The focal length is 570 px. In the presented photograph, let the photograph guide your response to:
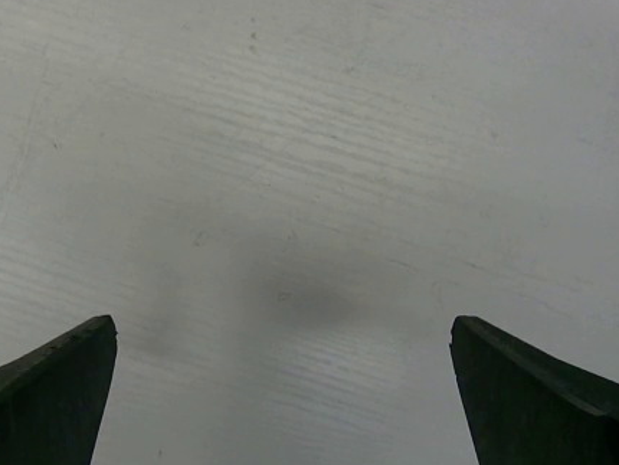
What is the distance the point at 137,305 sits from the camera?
0.700ft

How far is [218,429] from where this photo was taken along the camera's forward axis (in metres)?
0.220

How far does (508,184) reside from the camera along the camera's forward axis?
0.223 metres

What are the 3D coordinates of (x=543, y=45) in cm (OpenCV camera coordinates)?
(9.0, -7.2, 22.1)

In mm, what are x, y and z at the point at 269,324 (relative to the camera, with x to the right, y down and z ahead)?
(-15, 36, 219)

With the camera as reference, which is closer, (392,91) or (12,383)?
(12,383)

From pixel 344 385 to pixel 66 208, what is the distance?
4.97 inches

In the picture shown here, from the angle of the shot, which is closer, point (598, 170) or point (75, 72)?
point (75, 72)

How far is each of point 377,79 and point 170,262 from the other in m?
0.105

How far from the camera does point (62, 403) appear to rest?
0.111 metres

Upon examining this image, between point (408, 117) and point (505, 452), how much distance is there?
0.136 metres

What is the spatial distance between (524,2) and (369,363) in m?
0.151

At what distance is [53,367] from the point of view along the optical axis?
10.8 centimetres

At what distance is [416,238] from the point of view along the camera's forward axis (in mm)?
221

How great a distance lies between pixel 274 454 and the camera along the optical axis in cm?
22.2

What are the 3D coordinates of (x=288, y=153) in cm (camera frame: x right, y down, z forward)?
(-0.8, -3.0, 21.5)

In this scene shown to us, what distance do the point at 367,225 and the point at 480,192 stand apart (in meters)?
0.046

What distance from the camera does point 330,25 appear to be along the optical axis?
0.213 meters

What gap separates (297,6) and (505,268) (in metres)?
0.129

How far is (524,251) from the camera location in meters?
0.225

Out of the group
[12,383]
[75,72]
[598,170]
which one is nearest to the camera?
[12,383]

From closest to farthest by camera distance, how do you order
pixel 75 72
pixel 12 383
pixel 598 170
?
1. pixel 12 383
2. pixel 75 72
3. pixel 598 170
